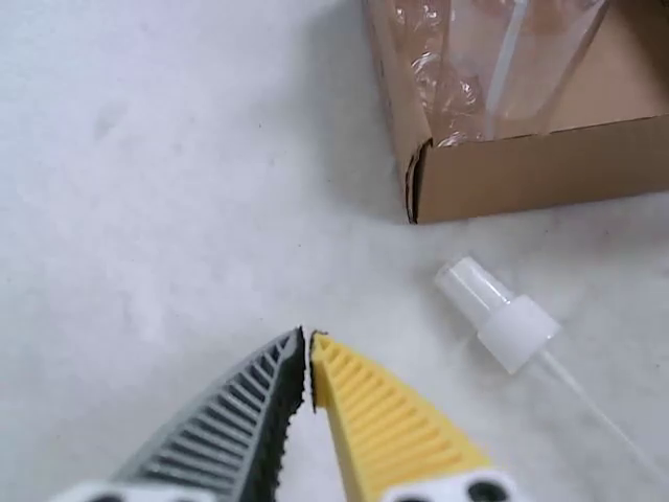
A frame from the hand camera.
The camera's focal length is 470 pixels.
How far does the point at (624, 366) lie from the point of view of this shot?
16.3 centimeters
Looking at this photo, what's the depth of the point at (235, 99)?
23.6 centimeters
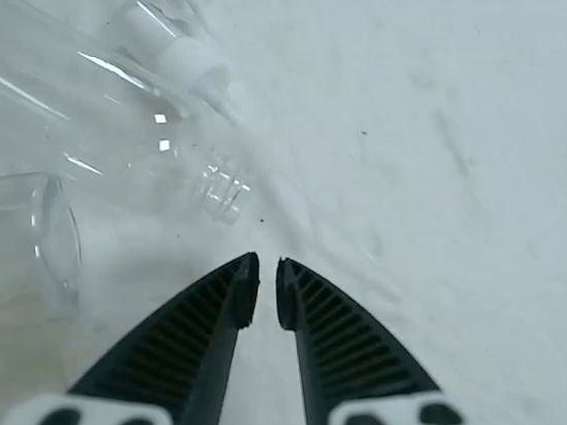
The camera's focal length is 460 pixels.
How far does the point at (444, 130) lie from the point of view of this shot?
19.4 centimeters
Looking at this photo, what's the depth of the point at (163, 366)?
9.0 centimeters
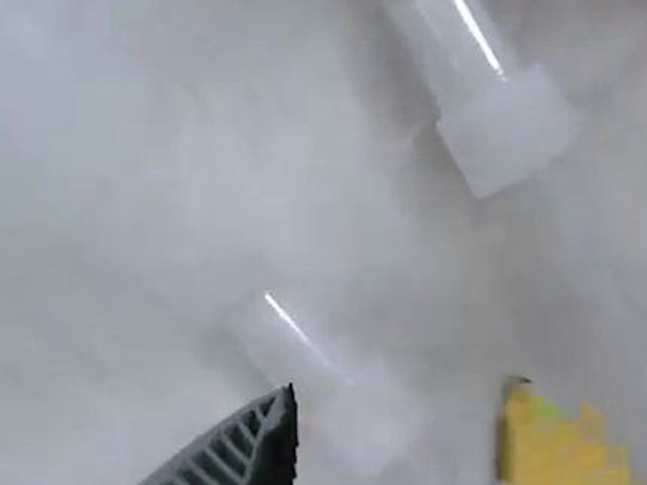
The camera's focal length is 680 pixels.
How far does the point at (367, 314) lie from the point of view of this shot?
14.7 centimeters
Looking at this photo, what's the depth of the point at (178, 428)?
15.0 centimeters
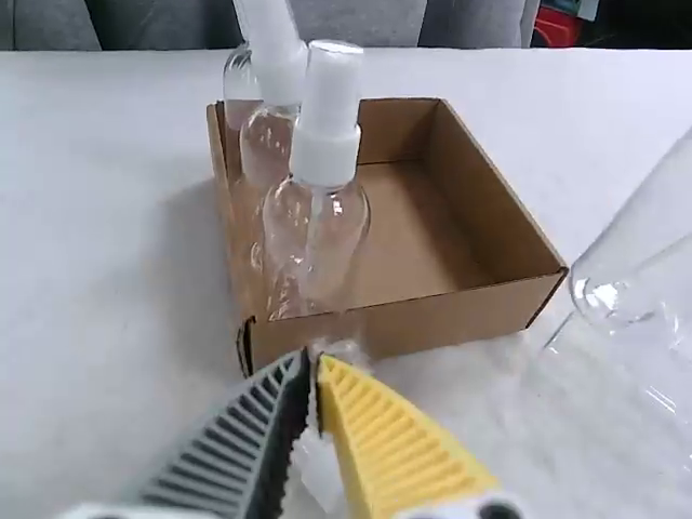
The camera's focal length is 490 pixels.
How far does the point at (668, 70) lie from the point of view of this shot?
53.5 centimeters
Looking at this photo, what's the depth of the point at (118, 429)?
20.9 centimeters
